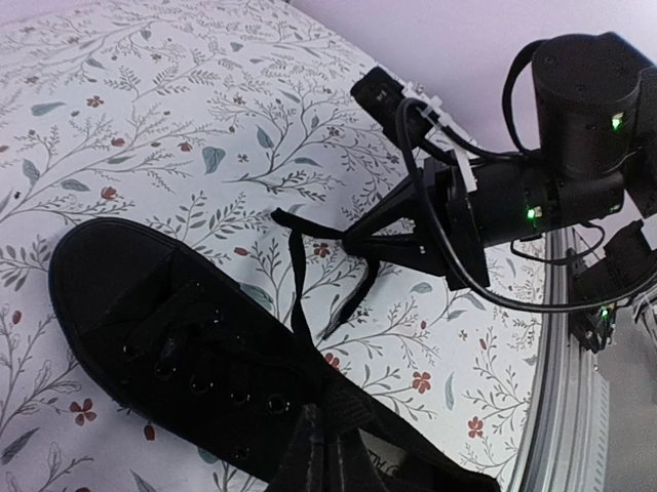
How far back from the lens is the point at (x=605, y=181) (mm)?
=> 164 mm.
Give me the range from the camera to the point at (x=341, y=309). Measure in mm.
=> 238 mm.
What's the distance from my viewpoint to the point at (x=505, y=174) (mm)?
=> 197 mm.
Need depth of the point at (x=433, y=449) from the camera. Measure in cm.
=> 15.7 cm.
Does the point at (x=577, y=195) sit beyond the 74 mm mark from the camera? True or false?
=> True.
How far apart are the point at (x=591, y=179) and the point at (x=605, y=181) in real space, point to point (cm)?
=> 2.7 cm.
